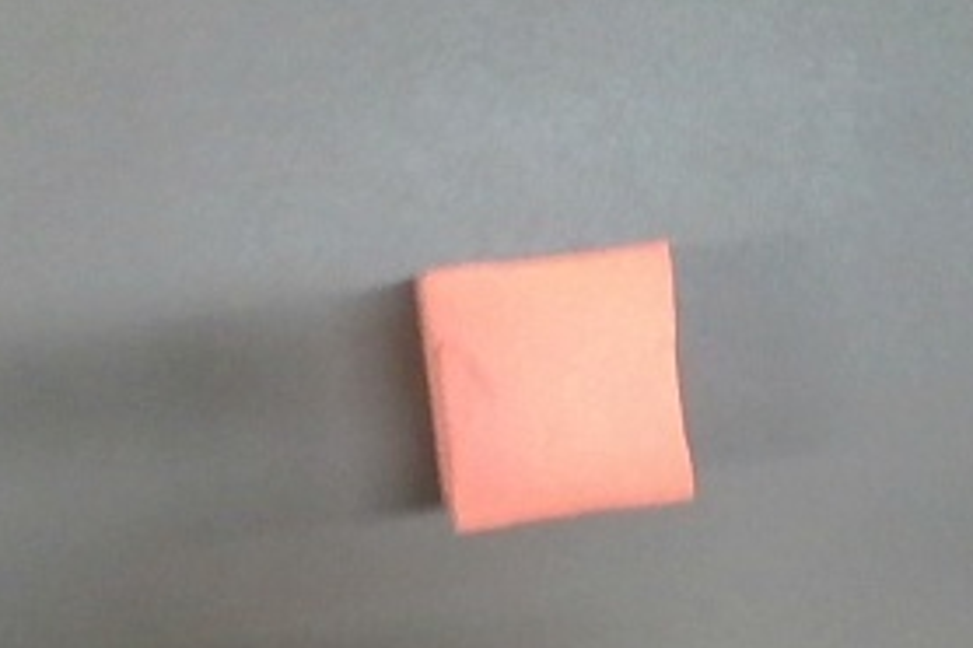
Input: Tell me how wide the orange block is. Roughly is fine.
Output: approx. 0.06 m
Input: Tell me the distance from the viewpoint to the orange block. Roughly is fine.
Output: approx. 0.33 m
